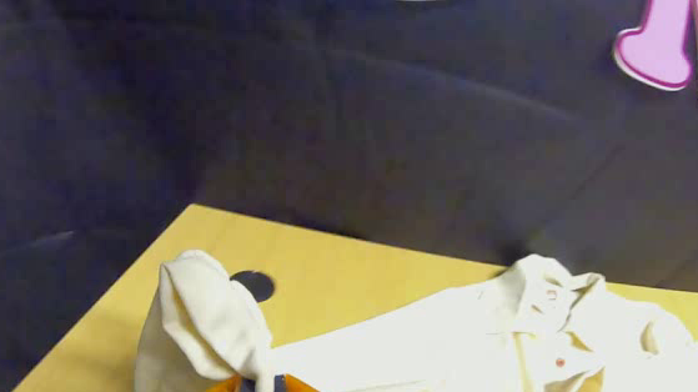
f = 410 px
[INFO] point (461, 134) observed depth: 0.407 m.
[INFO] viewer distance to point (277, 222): 0.535 m.
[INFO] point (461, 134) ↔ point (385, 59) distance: 0.119 m.
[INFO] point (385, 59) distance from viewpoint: 0.362 m.
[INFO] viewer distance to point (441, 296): 0.438 m.
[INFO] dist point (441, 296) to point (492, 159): 0.182 m.
